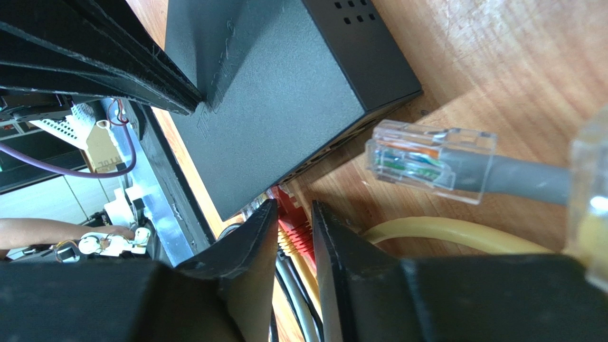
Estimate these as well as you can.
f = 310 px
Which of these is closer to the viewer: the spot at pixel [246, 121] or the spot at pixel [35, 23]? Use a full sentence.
Weighing the spot at pixel [246, 121] against the spot at pixel [35, 23] for camera distance, the nearer is the spot at pixel [35, 23].

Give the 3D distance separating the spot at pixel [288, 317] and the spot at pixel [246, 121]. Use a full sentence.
The straight-line distance between the spot at pixel [288, 317] and the spot at pixel [246, 121] is 193 mm.

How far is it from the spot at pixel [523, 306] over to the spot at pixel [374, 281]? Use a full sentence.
Going straight from the spot at pixel [523, 306] to the spot at pixel [374, 281] covers 17 mm.

